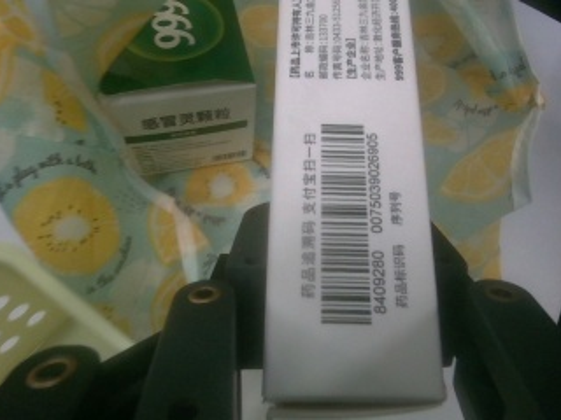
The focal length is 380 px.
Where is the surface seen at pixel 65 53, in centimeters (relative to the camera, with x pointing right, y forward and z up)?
(-9.6, 17.2, 7.0)

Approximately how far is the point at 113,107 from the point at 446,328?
176 millimetres

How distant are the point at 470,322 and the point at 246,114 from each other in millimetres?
175

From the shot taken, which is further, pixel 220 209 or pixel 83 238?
pixel 220 209

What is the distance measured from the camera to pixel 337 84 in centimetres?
8.5

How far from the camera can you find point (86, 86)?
18.2 cm

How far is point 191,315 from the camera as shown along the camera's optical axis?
66 millimetres

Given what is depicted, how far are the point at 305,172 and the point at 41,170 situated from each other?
15.9 centimetres

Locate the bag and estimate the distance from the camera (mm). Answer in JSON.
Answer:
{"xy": [63, 210], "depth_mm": 186}

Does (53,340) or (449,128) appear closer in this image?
(53,340)

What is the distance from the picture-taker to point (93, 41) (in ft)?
0.582

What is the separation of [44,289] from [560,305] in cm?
30.3

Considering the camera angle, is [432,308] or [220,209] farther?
[220,209]

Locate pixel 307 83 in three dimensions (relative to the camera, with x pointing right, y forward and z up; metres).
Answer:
(0.006, 0.085, 0.028)

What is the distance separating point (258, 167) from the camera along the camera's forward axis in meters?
0.261

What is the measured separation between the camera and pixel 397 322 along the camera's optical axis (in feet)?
0.225

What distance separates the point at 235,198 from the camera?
24.8 cm

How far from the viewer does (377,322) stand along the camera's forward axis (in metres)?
0.068
